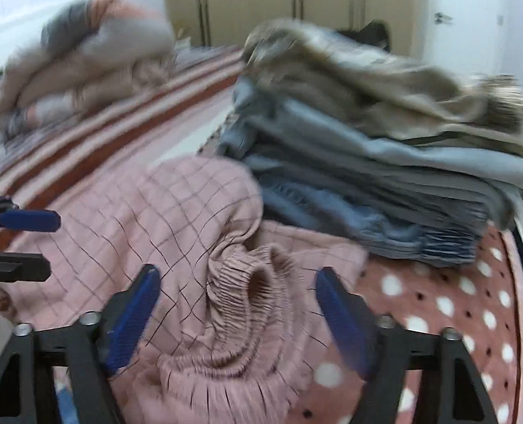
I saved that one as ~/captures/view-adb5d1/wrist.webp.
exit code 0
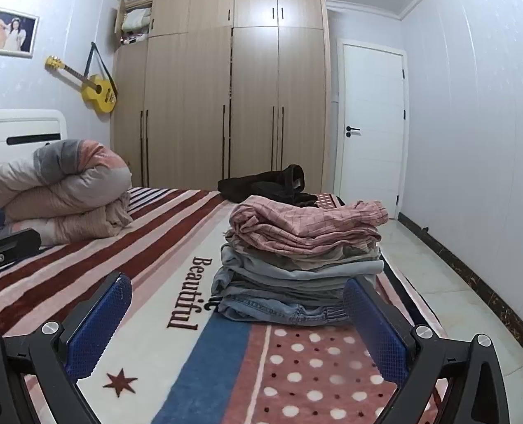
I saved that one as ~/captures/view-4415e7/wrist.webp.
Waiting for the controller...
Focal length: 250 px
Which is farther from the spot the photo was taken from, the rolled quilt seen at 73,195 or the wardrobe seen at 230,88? wardrobe
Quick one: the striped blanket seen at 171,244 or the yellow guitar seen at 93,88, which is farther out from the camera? yellow guitar
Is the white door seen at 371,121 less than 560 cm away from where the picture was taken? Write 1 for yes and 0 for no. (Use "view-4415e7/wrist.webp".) 1
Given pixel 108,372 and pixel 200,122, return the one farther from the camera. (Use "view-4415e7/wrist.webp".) pixel 200,122
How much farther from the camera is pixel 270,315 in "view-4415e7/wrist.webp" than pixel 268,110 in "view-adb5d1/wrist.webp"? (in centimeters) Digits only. 20.4
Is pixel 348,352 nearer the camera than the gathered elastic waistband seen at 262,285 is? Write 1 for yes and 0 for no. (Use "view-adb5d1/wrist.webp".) 1
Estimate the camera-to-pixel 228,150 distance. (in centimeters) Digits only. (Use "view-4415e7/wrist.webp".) 215.3
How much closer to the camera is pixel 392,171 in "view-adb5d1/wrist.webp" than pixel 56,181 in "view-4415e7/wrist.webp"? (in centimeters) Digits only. 46.4
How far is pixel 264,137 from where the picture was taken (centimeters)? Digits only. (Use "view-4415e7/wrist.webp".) 211.0
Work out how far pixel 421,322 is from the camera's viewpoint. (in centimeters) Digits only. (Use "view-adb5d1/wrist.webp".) 16.4
